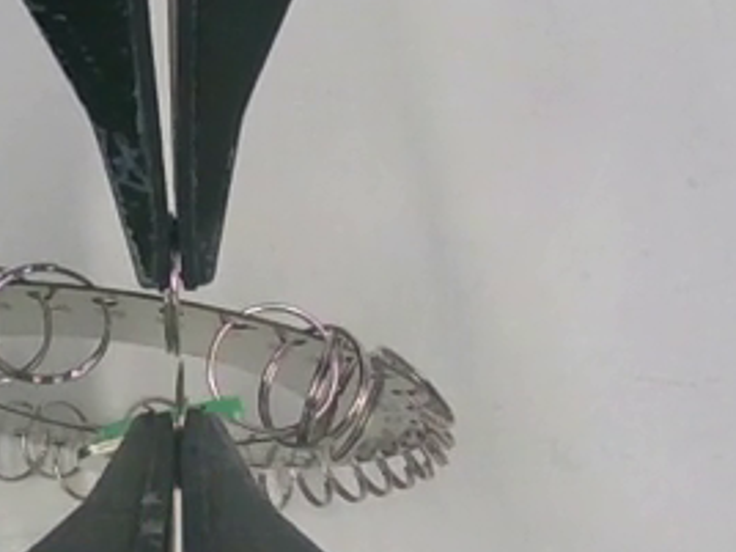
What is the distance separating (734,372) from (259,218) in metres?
0.17

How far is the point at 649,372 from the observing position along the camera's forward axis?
37.4cm

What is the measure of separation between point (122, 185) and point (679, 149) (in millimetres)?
303

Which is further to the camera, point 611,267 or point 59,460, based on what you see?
point 611,267

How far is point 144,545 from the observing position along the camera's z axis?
0.311ft

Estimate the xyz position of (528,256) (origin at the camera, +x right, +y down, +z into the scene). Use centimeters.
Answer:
(5.2, -0.6, 37.3)

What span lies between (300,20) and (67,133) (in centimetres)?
9.4

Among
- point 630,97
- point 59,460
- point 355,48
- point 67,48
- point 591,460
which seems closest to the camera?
point 67,48

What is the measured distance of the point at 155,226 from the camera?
0.511 ft

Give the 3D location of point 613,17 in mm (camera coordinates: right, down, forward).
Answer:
(89, -96, 424)

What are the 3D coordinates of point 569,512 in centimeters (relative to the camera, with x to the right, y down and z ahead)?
(6.1, 7.4, 34.5)

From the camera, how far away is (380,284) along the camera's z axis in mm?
349

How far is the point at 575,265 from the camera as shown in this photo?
1.242 ft

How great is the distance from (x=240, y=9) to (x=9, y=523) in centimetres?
20.1

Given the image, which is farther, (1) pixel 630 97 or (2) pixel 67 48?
(1) pixel 630 97

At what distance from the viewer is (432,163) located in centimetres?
37.2

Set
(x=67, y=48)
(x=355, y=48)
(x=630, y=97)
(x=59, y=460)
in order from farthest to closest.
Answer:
(x=630, y=97) → (x=355, y=48) → (x=59, y=460) → (x=67, y=48)

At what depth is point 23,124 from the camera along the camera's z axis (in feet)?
1.06

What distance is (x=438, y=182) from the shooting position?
370 millimetres

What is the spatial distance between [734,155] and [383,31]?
139 mm

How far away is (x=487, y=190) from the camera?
1.234 feet

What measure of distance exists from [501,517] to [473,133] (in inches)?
5.18

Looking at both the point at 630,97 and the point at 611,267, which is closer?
the point at 611,267
